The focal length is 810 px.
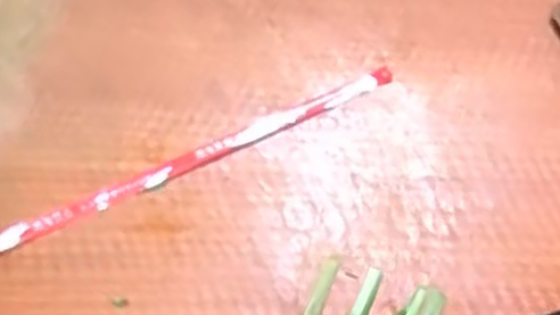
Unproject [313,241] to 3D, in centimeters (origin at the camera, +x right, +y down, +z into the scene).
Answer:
(2.2, 5.4, 52.4)

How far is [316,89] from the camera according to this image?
0.576m

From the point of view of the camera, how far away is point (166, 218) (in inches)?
21.28

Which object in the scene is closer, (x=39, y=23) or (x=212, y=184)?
(x=212, y=184)

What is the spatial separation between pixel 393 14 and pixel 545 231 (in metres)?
0.198

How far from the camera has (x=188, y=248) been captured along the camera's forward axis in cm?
53.2

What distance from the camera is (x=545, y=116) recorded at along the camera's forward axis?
55.7 cm

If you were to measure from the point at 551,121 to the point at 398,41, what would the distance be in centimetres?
12.5

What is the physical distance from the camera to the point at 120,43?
0.588 meters

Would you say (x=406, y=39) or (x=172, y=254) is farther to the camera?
(x=406, y=39)

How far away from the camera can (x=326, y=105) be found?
0.570 metres

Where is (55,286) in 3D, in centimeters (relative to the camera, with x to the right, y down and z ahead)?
(-13.9, 8.0, 52.5)

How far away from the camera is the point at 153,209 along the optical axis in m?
0.543

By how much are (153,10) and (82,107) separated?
0.284 feet

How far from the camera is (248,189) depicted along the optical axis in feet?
1.792

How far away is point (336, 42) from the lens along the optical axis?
1.936ft

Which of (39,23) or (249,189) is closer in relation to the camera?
(249,189)

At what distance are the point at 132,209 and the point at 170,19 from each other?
14.2 cm

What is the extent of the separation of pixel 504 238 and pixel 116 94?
0.281 meters

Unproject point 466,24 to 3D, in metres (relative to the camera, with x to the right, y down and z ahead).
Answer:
(0.139, -0.100, 0.594)

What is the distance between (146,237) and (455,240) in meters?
0.201
